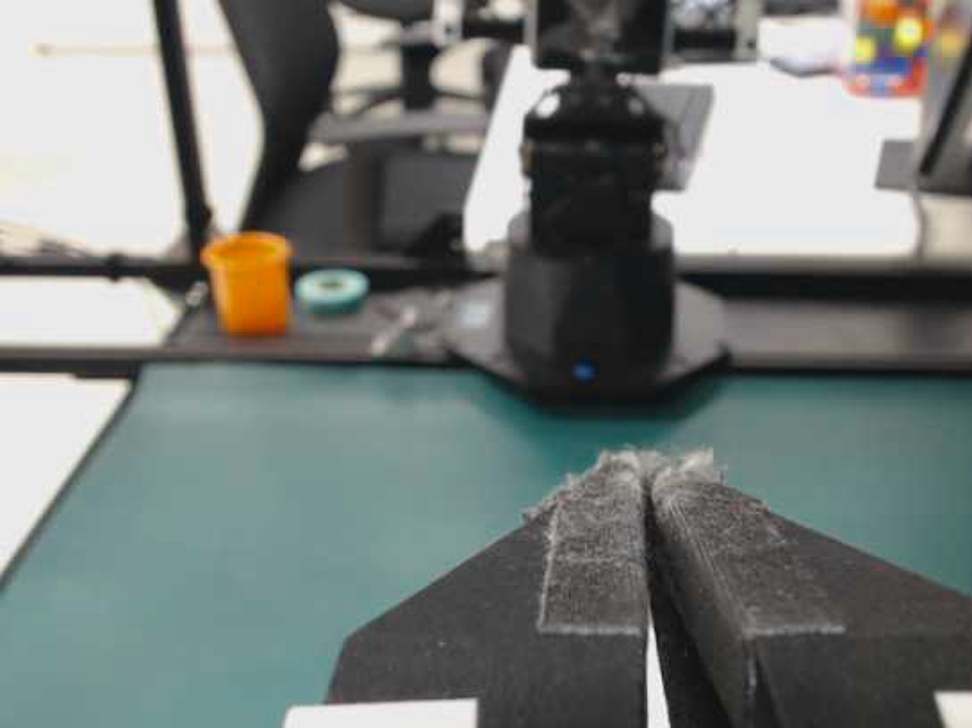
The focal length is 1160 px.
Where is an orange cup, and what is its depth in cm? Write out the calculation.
Position in the image: (248, 281)
Edge pixels: (247, 232), (247, 336)
Size in the image = 336 − 232 = 104 px
Real size ≈ 8.2 cm
Depth = focal length × real size / size in the image = 1160 × 8.2 / 104 = 91.5 cm
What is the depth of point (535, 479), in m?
0.71
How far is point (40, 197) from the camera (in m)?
2.36
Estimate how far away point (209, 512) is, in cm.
66.6
